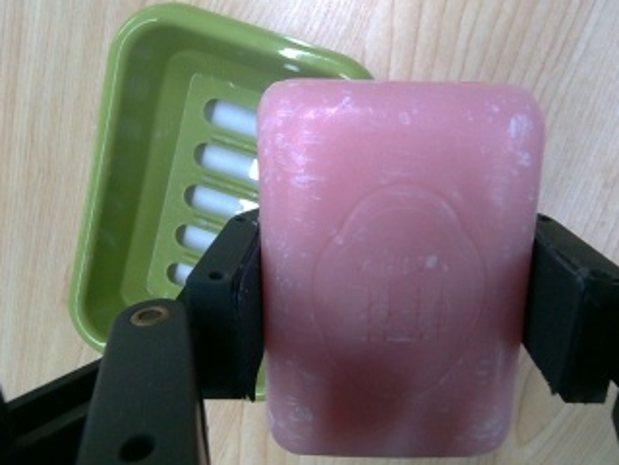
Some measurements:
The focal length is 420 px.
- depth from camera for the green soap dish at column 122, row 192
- 15.9 cm
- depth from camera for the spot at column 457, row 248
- 7.2 cm
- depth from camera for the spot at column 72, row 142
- 18.4 cm
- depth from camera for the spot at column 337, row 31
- 16.1 cm
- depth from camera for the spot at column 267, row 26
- 16.4 cm
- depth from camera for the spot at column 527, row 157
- 6.8 cm
